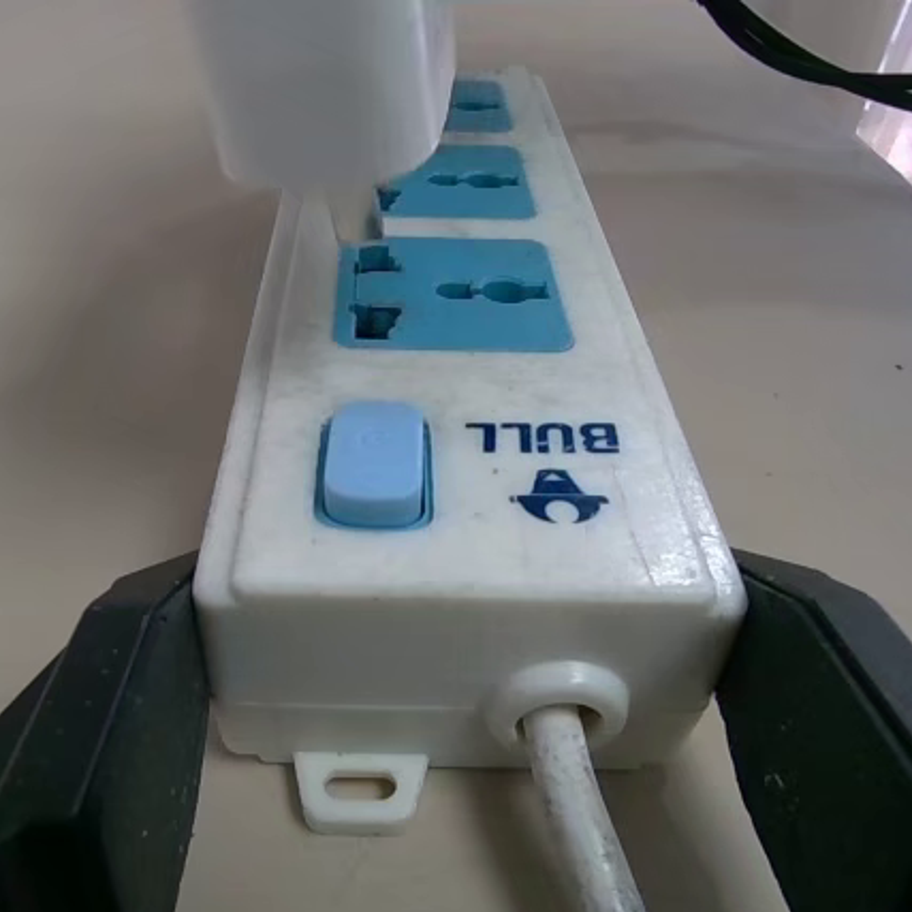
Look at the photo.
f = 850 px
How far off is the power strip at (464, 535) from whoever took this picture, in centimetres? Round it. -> Approx. 9 centimetres
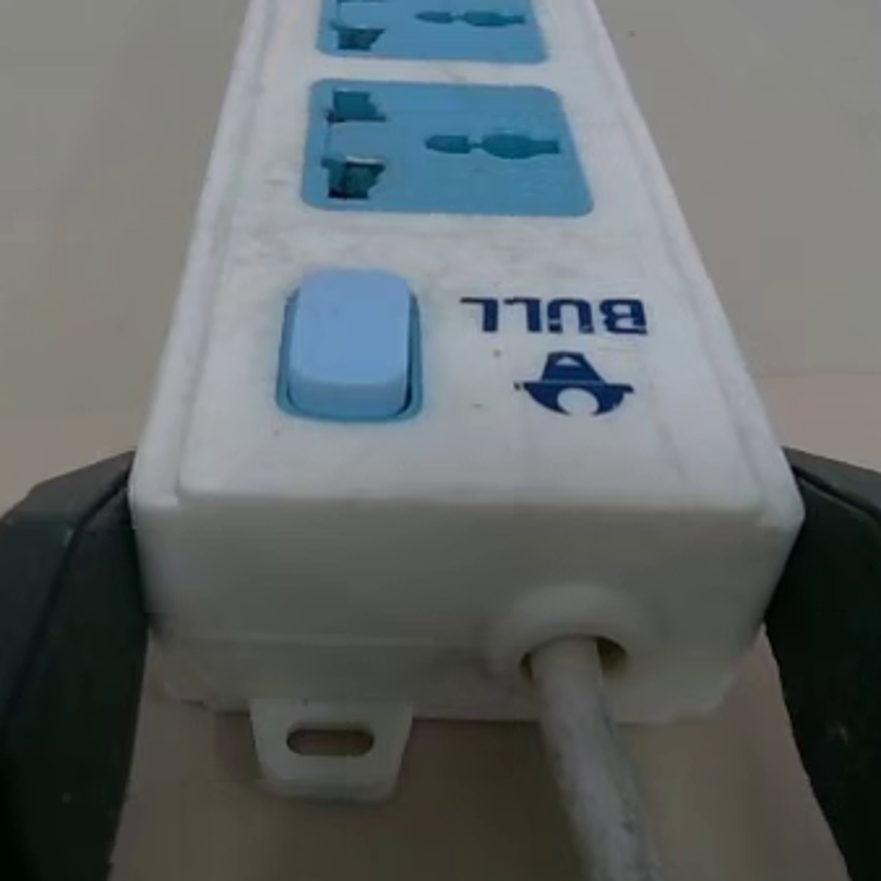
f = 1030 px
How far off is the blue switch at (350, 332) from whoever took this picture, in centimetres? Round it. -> Approx. 9 centimetres
